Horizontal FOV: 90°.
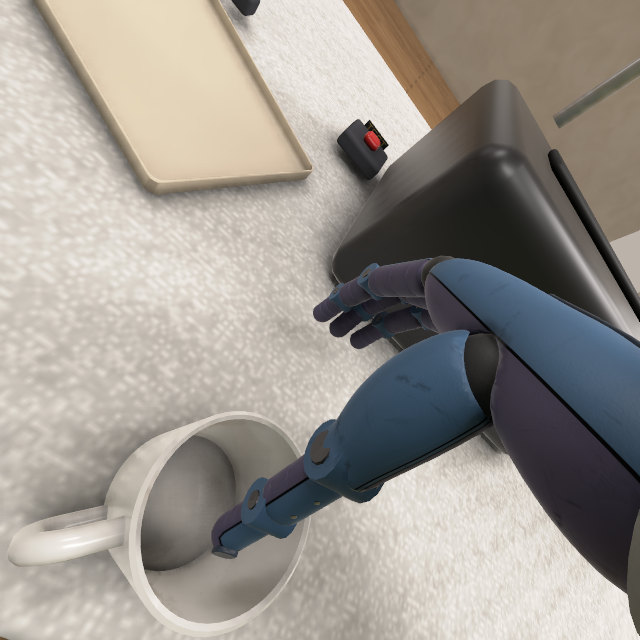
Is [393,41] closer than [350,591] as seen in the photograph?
No

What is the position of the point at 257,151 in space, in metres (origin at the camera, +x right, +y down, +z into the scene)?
(-0.074, -0.199, 0.376)

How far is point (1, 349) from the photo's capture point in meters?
0.18

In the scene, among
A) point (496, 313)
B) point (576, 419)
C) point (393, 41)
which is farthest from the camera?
point (393, 41)

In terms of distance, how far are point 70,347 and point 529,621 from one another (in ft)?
2.02

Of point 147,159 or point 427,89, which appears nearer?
point 147,159

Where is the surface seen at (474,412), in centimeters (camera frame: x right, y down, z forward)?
(3.8, 2.3, 7.9)

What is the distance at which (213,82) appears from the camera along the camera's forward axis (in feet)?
1.21

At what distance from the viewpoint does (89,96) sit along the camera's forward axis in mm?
268

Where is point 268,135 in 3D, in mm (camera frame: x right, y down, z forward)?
(-65, -232, 400)

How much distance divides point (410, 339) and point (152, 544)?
0.31m

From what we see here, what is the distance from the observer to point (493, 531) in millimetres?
433

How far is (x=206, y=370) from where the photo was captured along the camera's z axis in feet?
0.84

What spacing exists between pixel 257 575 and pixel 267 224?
1.003 ft

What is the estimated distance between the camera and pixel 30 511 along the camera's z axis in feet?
0.56

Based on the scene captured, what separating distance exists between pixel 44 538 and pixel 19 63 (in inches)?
12.96

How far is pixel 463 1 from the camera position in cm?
427.8

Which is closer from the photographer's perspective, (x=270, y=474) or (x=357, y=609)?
(x=270, y=474)

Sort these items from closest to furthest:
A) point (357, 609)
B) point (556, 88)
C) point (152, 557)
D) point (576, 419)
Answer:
point (576, 419) < point (152, 557) < point (357, 609) < point (556, 88)

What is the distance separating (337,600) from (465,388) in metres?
0.28

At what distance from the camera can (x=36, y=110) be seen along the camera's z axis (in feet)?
0.79

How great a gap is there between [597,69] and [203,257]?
6.41 m

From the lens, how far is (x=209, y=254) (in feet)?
0.96
